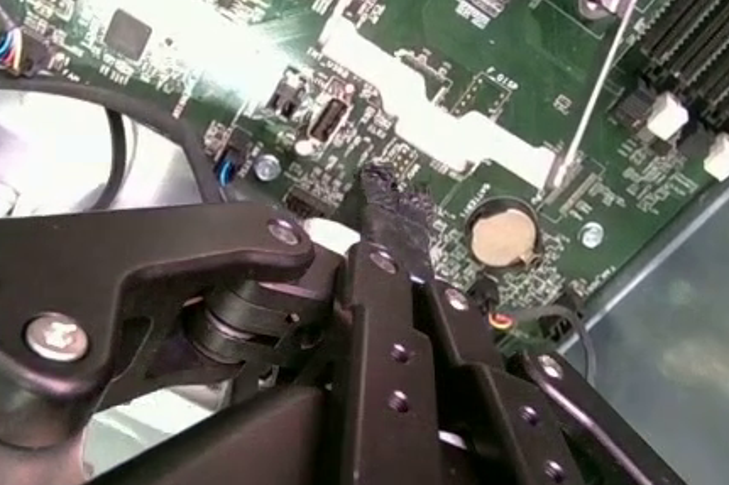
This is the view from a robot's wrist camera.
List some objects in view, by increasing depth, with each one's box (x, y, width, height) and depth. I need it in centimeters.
black cable: [504, 304, 93, 80]; 20.7 cm
black cable: [88, 108, 41, 103]; 20.8 cm

